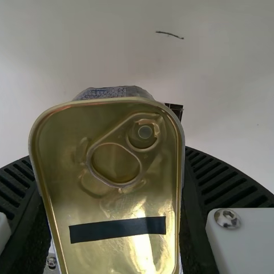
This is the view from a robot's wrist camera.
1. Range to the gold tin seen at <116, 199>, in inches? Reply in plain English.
The gold tin seen at <116, 199> sits 3.4 inches from the camera.
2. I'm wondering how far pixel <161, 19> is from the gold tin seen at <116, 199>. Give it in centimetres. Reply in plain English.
Measured in 3D, the distance from the gold tin seen at <116, 199> to pixel <161, 19> is 15.0 centimetres.
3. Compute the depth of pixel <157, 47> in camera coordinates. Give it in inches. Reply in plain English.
The depth of pixel <157, 47> is 7.2 inches.
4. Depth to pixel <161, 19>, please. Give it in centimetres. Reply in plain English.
In this image, the depth of pixel <161, 19> is roughly 17.6 centimetres.
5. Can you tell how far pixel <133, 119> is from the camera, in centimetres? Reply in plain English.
Looking through the camera, pixel <133, 119> is about 7.8 centimetres away.
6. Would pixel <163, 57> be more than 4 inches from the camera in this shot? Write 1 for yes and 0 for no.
1
